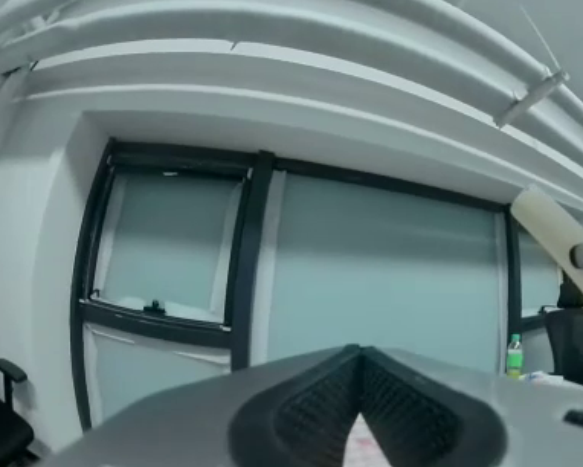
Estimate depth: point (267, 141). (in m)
The depth is 1.064 m.
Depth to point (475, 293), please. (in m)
It's 1.102 m away.
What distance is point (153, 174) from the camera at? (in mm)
I'd estimate 1186 mm.
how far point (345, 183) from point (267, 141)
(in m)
0.467 m or so.
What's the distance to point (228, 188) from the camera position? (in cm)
I'd estimate 120.9 cm.
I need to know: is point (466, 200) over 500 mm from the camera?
Yes
